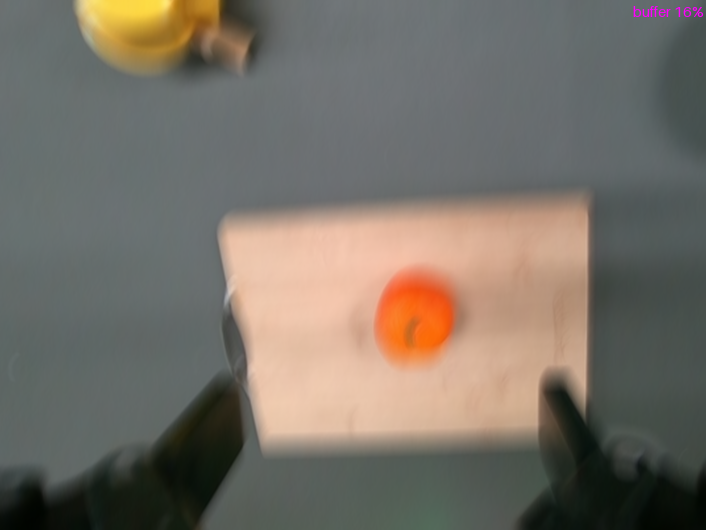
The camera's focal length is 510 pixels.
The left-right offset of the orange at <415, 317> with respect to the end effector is 2 millimeters to the right.
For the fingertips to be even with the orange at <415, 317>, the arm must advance 250 millimeters.
